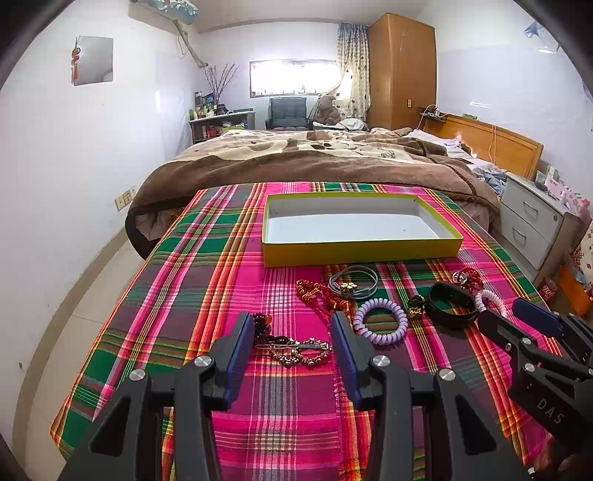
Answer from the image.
The image puts pixel x=308, y=283 at a depth of 23.7 centimetres.
The camera is separated from pixel x=456, y=169 by 90.8 centimetres.
Pixel x=279, y=392 and pixel x=210, y=77 are 331.7 centimetres apart.
As far as I can tell, pixel x=210, y=77 is 210.8 centimetres from the camera.
From the viewpoint of this photo, pixel x=267, y=437 is 12.1 centimetres away.
The z-distance from the camera to pixel x=279, y=392 is 15.1 centimetres.
In camera coordinates, pixel x=420, y=338 has a depth of 18.1 centimetres.
Pixel x=291, y=143 appears at a camera distance of 110.6 centimetres.
